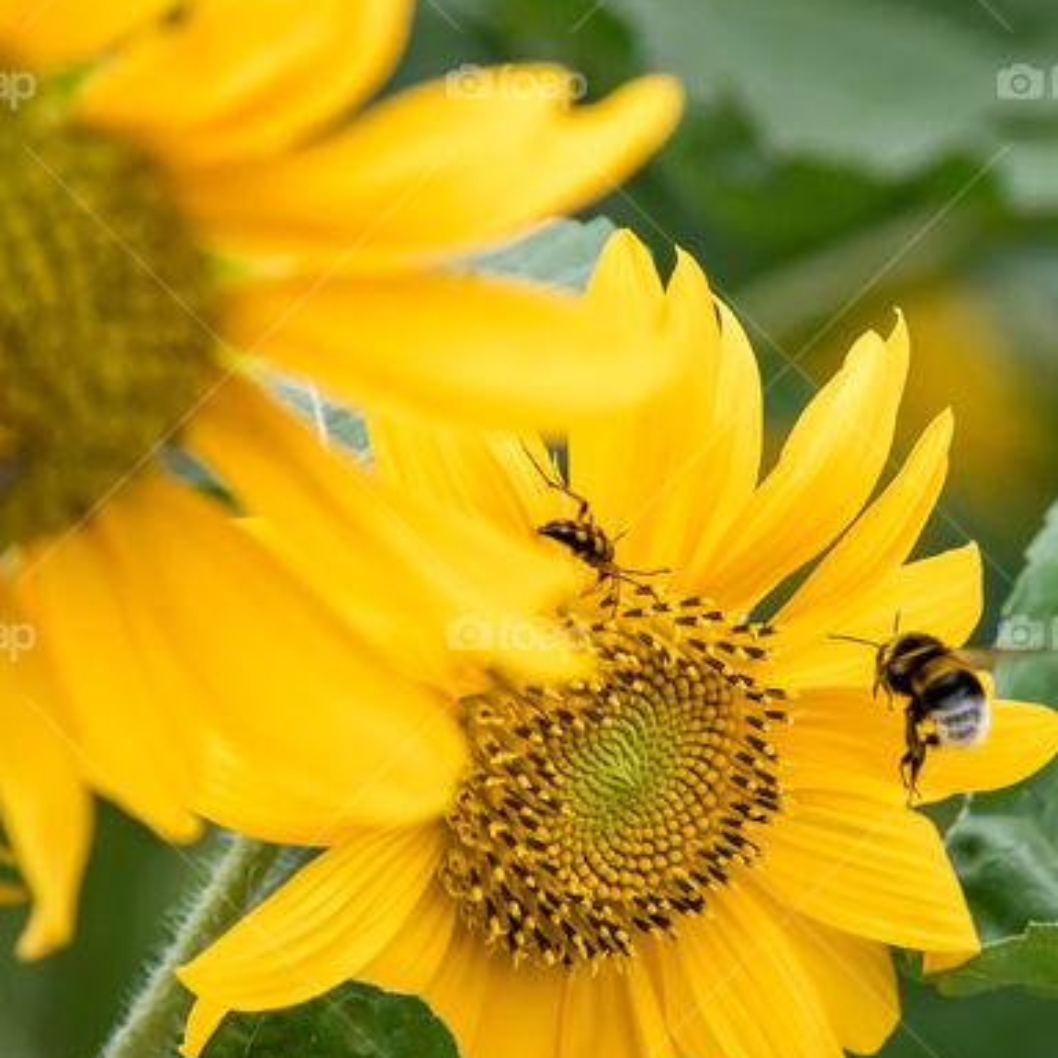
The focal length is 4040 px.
depth of the green flower center disc at pixel x=615, y=786
I need it in inches. A rough figure will do. Don't use digits. Answer: eighteen inches
Would you say the spot at x=792, y=1015 sits under 9 inches away from the camera? Answer: no
Ranking the yellow petal at pixel x=433, y=172 and the yellow sunflower in background at pixel x=662, y=775 by distance from the camera, which comes out farther? Answer: the yellow sunflower in background
how far is the yellow sunflower in background at pixel x=662, y=775 from the yellow petal at pixel x=433, y=172 in real life
I need it in inches. A rough figure will do. Don't use digits. Answer: four inches
The spot at x=183, y=329 — depth? I need it in inches. A rough figure will do. Don't use digits. Answer: fifteen inches
Depth reading at the spot at x=34, y=420? I need it in inches. A rough figure will do. Don't use digits. Answer: fifteen inches
What's the range from the camera to the spot at x=276, y=329? I need it in inches. A rough figure will do. Don't use digits. Answer: fifteen inches
